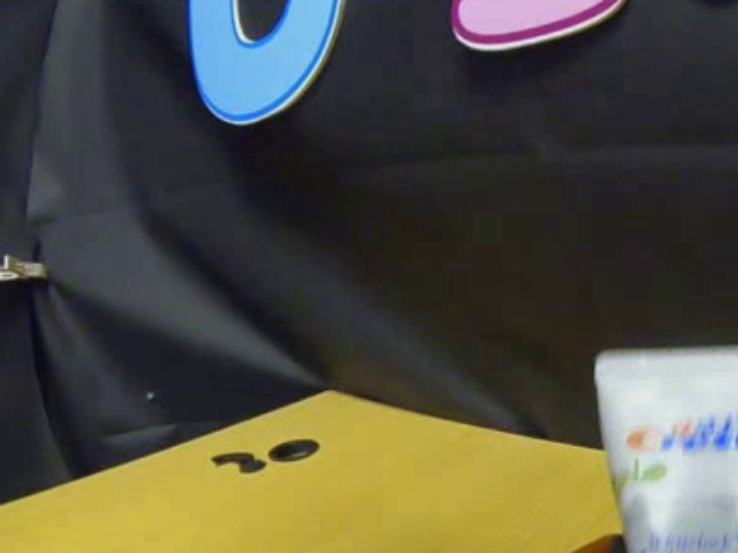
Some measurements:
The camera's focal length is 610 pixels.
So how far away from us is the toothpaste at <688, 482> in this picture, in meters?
0.103 m
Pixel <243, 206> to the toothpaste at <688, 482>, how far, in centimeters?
60.6 cm
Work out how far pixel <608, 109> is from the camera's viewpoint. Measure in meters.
0.297 m
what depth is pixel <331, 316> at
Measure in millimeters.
628 mm
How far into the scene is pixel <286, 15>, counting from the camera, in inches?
18.9 in
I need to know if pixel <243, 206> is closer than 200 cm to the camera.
Yes
